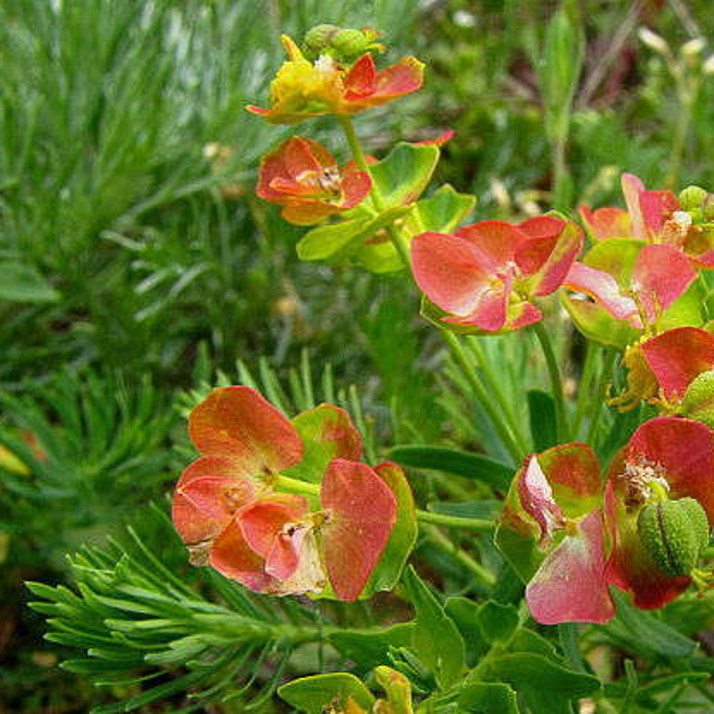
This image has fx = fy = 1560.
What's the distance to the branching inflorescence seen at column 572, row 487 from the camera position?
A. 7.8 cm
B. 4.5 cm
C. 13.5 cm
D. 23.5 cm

A. 7.8 cm

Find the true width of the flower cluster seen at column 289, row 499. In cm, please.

1.2 cm

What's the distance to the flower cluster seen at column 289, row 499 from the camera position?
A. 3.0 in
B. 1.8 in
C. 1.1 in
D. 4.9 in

A. 3.0 in

